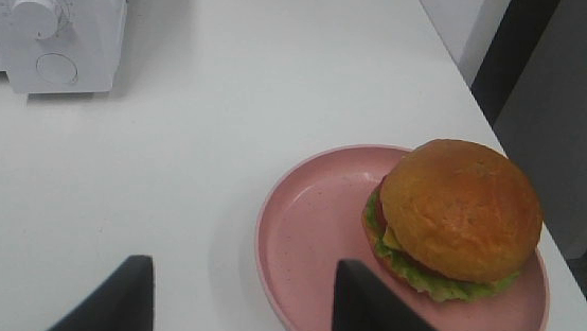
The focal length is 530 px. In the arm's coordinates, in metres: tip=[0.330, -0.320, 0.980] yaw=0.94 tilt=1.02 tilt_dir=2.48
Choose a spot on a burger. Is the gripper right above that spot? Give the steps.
Burger: at (460, 207)
Spot straight below the gripper: below the picture
Error right in the picture ~ 0.145 m
Error up in the picture ~ 0.129 m
Picture right, in the arm's axes = (cos(yaw), sin(yaw)) = (cos(0.94), sin(0.94)) = (0.590, 0.808)
Picture up, in the arm's axes = (-sin(yaw), cos(yaw)) = (-0.808, 0.590)
Move = error right * picture right + error up * picture up = 0.145 * (0.590, 0.808) + 0.129 * (-0.808, 0.590) = (-0.019, 0.193) m
Target = tip + move = (0.330, -0.320) + (-0.019, 0.193) = (0.311, -0.127) m
Distance to move = sqrt((-0.019)**2 + 0.193**2) = 0.194 m
Lined up (within 0.02 m)? 0.194 >= 0.02, so no
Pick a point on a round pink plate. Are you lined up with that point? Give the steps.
Round pink plate: at (303, 240)
Spot straight below the gripper: below the picture
Error right in the picture ~ 0.060 m
Error up in the picture ~ 0.150 m
Picture right, in the arm's axes = (cos(yaw), sin(yaw)) = (cos(0.94), sin(0.94)) = (0.590, 0.808)
Picture up, in the arm's axes = (-sin(yaw), cos(yaw)) = (-0.808, 0.590)
Move = error right * picture right + error up * picture up = 0.060 * (0.590, 0.808) + 0.150 * (-0.808, 0.590) = (-0.086, 0.137) m
Target = tip + move = (0.330, -0.320) + (-0.086, 0.137) = (0.244, -0.183) m
Distance to move = sqrt((-0.086)**2 + 0.137**2) = 0.162 m
Lined up (within 0.02 m)? 0.162 >= 0.02, so no
